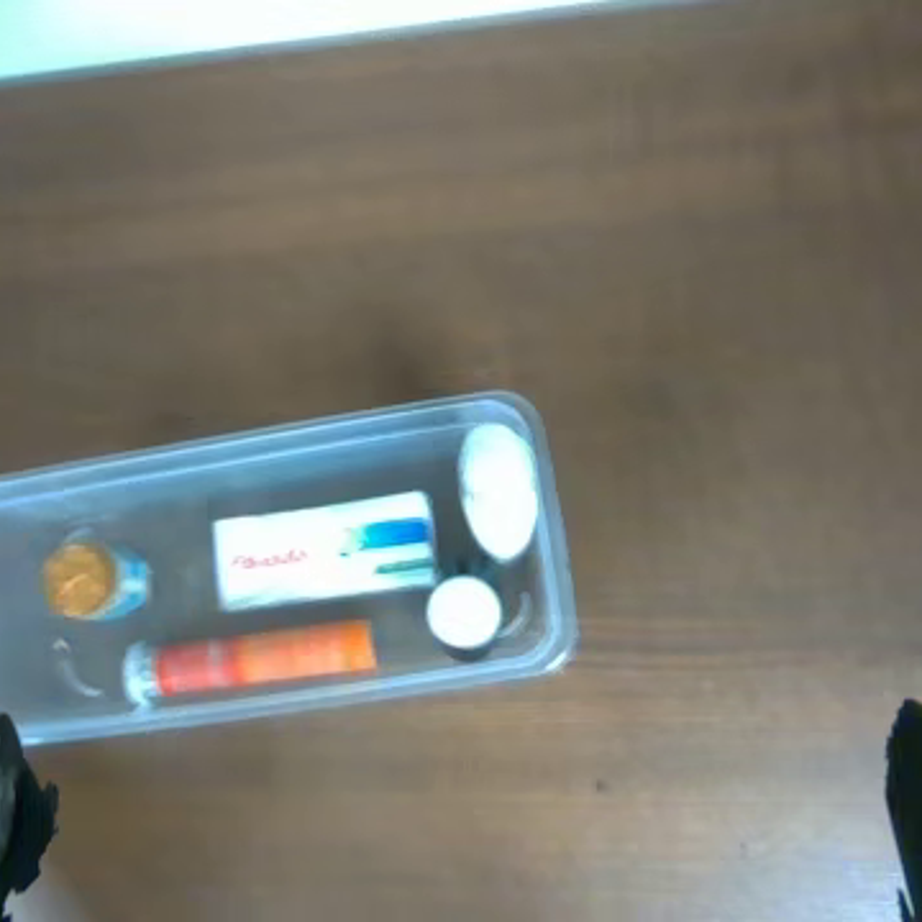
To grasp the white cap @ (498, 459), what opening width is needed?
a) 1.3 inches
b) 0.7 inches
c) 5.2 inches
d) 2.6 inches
a
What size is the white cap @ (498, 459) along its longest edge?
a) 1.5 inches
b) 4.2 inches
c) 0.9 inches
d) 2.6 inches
d
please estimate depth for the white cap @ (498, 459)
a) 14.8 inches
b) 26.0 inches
a
